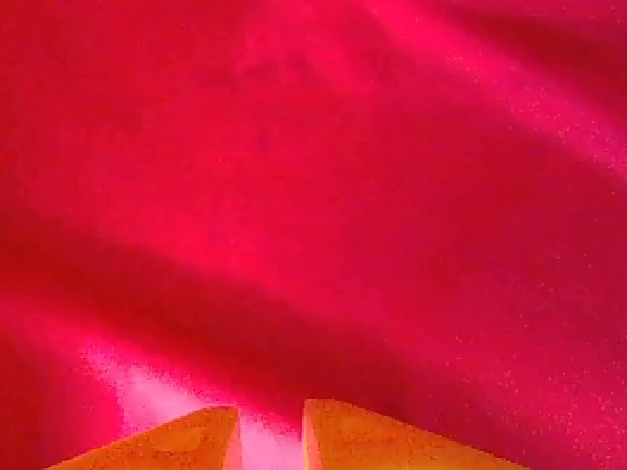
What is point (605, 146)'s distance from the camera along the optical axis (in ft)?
0.39

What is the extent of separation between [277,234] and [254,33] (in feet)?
0.13

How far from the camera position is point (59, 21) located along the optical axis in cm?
13.9

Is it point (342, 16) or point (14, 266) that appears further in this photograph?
point (14, 266)

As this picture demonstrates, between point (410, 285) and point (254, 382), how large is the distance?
0.125 feet

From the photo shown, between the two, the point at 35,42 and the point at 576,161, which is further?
the point at 35,42

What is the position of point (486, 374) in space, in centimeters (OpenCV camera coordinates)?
(3.2, 2.5, 12.9)

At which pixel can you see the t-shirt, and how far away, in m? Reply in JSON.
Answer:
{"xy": [282, 78], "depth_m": 0.130}

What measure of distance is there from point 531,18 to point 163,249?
84 millimetres

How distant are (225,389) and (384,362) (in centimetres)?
3.4

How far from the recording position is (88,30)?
138mm

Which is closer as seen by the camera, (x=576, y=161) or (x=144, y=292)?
(x=576, y=161)

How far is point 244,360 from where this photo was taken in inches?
5.53

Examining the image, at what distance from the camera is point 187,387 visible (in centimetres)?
14.4

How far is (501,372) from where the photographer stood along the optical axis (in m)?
0.13

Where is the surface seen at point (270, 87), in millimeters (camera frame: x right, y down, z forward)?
(-9, -29, 131)

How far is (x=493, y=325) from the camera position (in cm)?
12.8

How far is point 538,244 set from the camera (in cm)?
12.3
